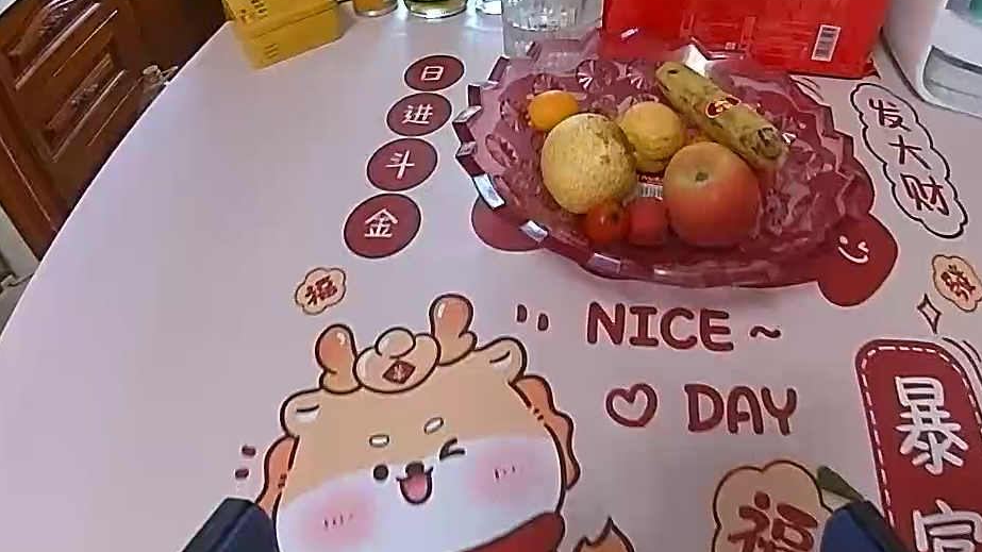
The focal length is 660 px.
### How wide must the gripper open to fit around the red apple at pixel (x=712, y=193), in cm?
Approx. 6.4 cm

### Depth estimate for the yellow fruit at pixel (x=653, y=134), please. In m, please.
Approx. 0.438 m

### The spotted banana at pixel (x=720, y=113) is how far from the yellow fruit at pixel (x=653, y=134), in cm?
Approx. 5.0 cm

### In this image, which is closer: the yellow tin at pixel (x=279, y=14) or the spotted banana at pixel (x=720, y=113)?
The spotted banana

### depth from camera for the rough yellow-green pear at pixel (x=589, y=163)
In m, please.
Approx. 0.399 m

